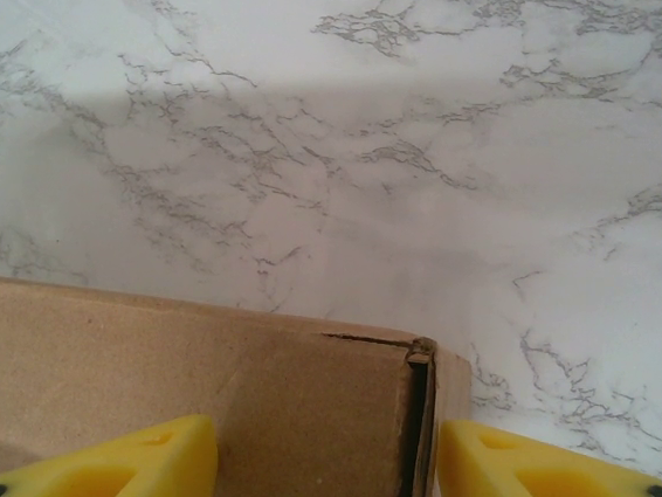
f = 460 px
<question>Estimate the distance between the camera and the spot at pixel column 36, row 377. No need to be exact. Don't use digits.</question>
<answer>Eleven centimetres.</answer>
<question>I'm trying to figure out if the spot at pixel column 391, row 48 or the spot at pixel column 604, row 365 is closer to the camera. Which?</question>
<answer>The spot at pixel column 604, row 365.</answer>
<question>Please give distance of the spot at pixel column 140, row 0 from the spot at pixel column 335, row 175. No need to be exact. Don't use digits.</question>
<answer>Twenty-one centimetres.</answer>
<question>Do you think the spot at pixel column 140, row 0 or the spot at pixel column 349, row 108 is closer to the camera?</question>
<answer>The spot at pixel column 349, row 108.</answer>
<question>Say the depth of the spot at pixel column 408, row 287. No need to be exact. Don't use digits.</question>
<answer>Twenty-four centimetres.</answer>
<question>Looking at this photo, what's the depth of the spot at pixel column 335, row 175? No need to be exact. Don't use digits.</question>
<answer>Twenty-six centimetres.</answer>
